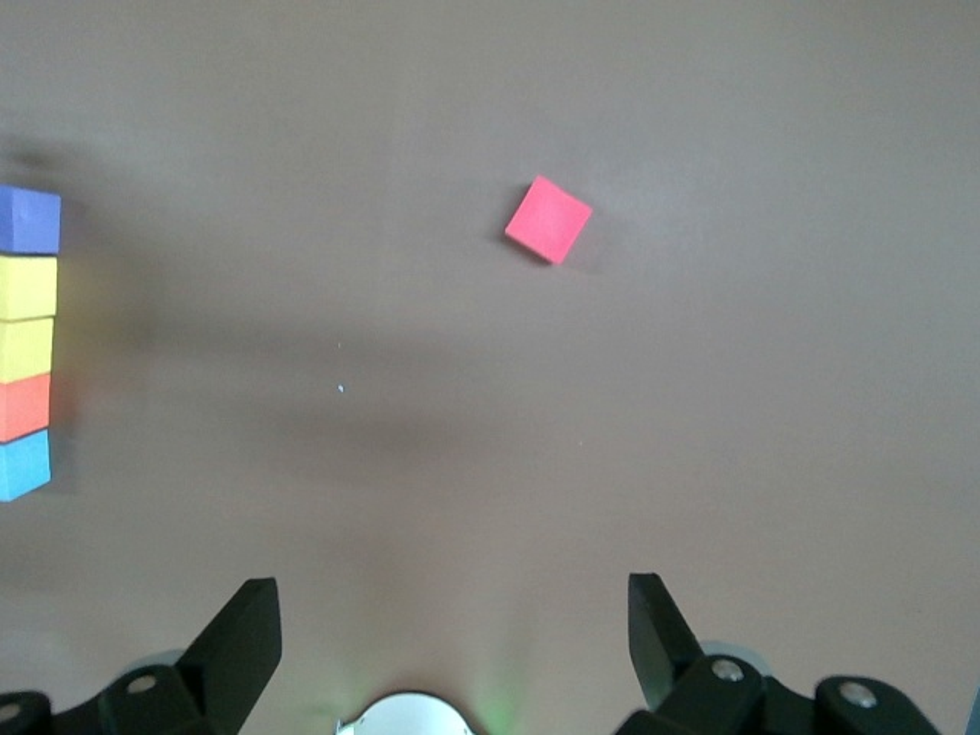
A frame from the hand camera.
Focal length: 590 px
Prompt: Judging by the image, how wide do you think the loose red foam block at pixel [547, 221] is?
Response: ~6.4 cm

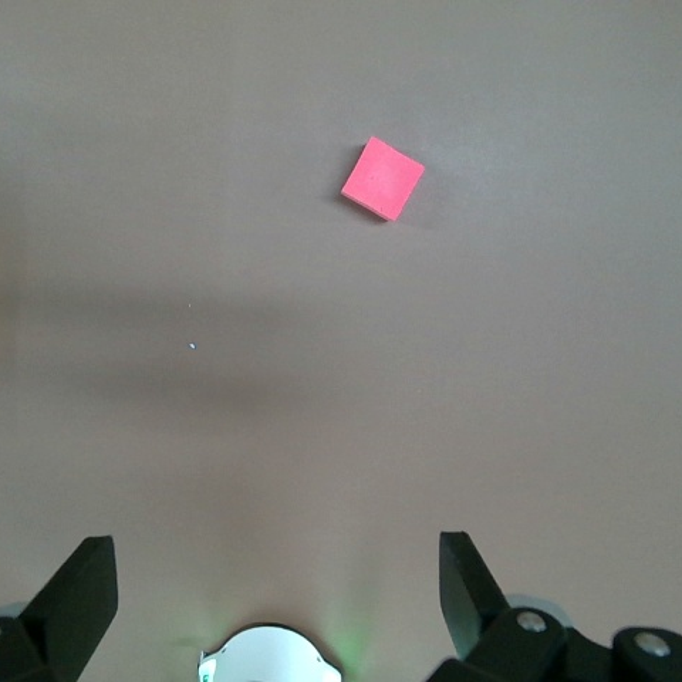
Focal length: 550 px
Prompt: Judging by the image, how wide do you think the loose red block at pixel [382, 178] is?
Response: ~6.1 cm

